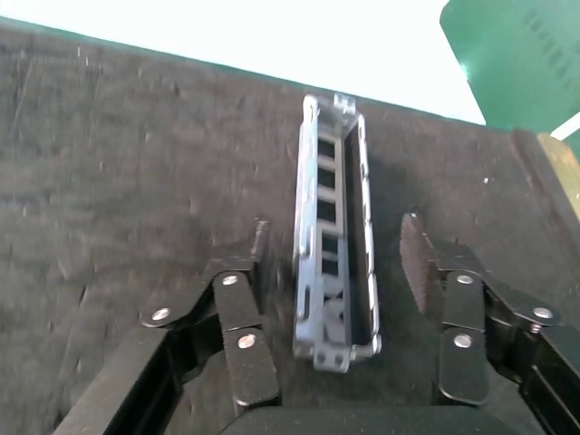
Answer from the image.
### If you measured straight from the spot at pixel (x=312, y=321) to the spot at pixel (x=271, y=146) with a ruler, what would you get?
[A] 0.177 m [B] 0.103 m
B

### Camera-to-felt @ (x=66, y=181) range?
[A] 0.639 m [B] 0.083 m [C] 0.164 m [D] 0.323 m
C

### Depth of the spot at pixel (x=59, y=362) from the viewer?
[A] 0.289 m [B] 0.134 m
B

### Give the depth of the spot at pixel (x=36, y=267) relative to the camera.
[A] 0.286 m [B] 0.146 m
B

### At what distance from the camera does the spot at pixel (x=271, y=146) appear?
[A] 0.417 m [B] 0.210 m [C] 0.831 m
B

### Checking: how far is the spot at pixel (x=207, y=321) from my camera right now?
[A] 0.108 m [B] 0.061 m
A

